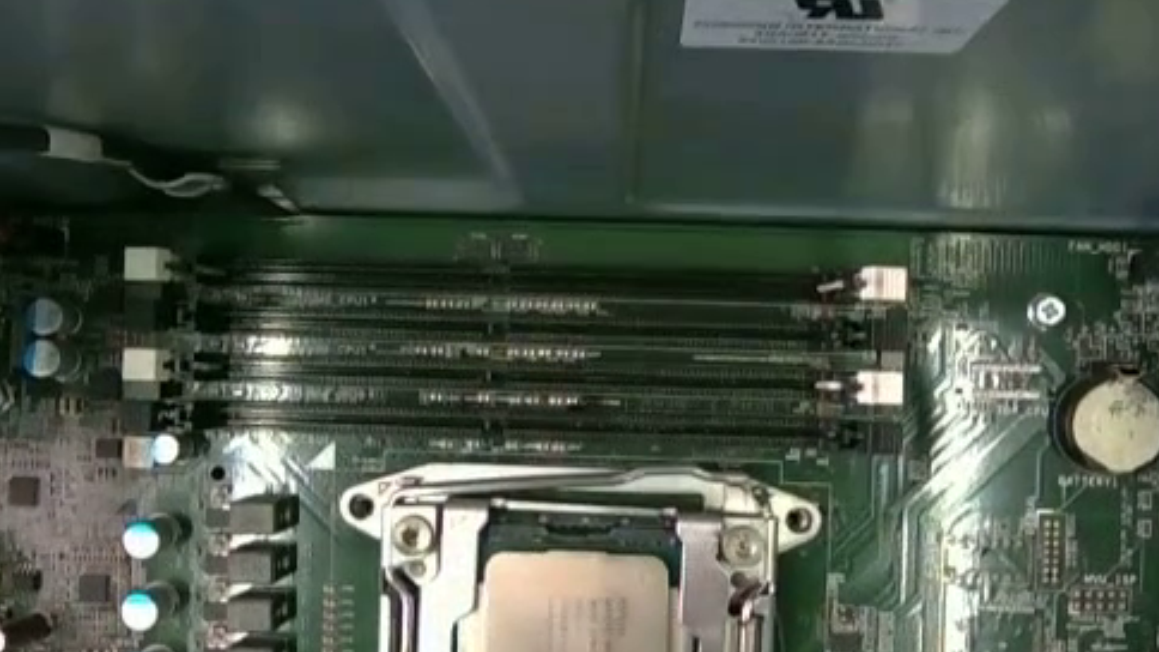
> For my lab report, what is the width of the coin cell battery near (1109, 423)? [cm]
approximately 2.3cm
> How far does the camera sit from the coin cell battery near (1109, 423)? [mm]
approximately 198mm
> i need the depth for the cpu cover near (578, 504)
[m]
approximately 0.202m
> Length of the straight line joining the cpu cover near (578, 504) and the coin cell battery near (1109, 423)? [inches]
approximately 4.4in
